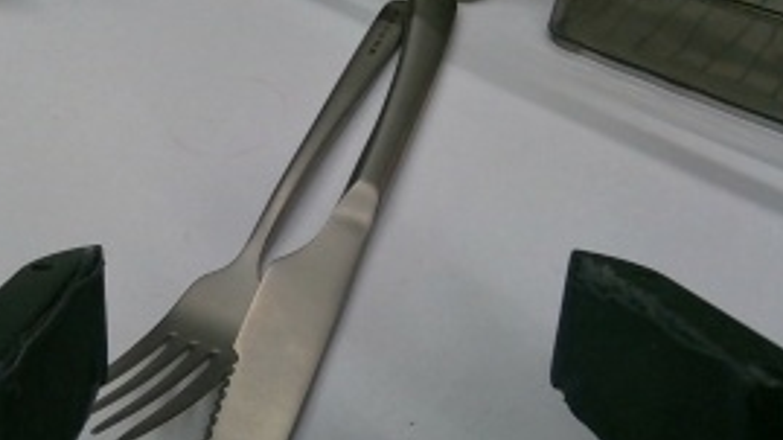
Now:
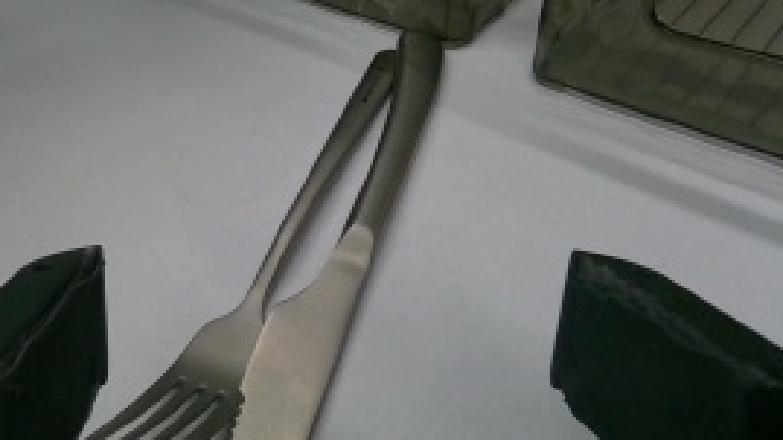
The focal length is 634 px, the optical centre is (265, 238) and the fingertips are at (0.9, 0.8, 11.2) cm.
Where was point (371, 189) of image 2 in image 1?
[376, 145]
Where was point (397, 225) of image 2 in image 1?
[402, 183]
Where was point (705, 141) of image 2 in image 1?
[725, 111]
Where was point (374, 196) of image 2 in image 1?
[379, 153]
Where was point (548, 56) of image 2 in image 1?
[566, 14]
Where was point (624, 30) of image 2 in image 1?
out of view
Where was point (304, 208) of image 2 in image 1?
[305, 161]
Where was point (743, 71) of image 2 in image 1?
[771, 36]
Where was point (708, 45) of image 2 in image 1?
[738, 6]
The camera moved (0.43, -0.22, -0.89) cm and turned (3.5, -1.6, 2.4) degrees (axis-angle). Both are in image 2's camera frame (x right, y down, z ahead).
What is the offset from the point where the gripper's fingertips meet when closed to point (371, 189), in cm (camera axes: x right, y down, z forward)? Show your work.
Match in image 1: (376, 145)
Lens distortion: small
Corrected for the turn = (376, 145) rotated by (-3.5, 1.6, -2.4) degrees = (390, 179)
Parallax in x = 390 - 371 = 19 px
Pixels from centre = 390 - 265 = 125 px
Depth = (focal length × move right - pixels from centre × move ahead) / parallax = (634 × 0.43 - 125 × (-0.89)) / 19 = (272.62 - (-111.25)) / 19 = 383.87 / 19 = 20.2 cm
Right of the camera = (x - centre x) × depth / focal length = (371 - 265) × 20.2 / 634 = 3.4 cm
Down from the camera = (y - centre y) × depth / focal length = (189 - 238) × 20.2 / 634 = -1.6 cm
From the fingertips = (right, down, depth) - fingertips = (3.4, -1.6, 20.2) - (0.9, 0.8, 11.2) = (2.5, -2.4, 9.0) cm
Would the fingertips close on that exact spot? no
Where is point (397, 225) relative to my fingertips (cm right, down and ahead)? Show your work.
Match in image 1: (402, 183)
Lens distortion: small
Corrected for the turn = (402, 183) rotated by (-3.5, 1.6, -2.4) degrees = (418, 216)
Parallax in x = 418 - 397 = 21 px
Pixels from centre = 418 - 265 = 153 px
Depth = (focal length × move right - pixels from centre × move ahead) / parallax = (634 × 0.43 - 153 × (-0.89)) / 21 = (272.62 - (-136.17)) / 21 = 408.79 / 21 = 19.5 cm
Right of the camera = (x - centre x) × depth / focal length = (397 - 265) × 19.5 / 634 = 4.1 cm
Down from the camera = (y - centre y) × depth / focal length = (225 - 238) × 19.5 / 634 = -0.4 cm
From the fingertips = (right, down, depth) - fingertips = (4.1, -0.4, 19.5) - (0.9, 0.8, 11.2) = (3.2, -1.2, 8.3) cm
Would the fingertips close on that exact spot? no
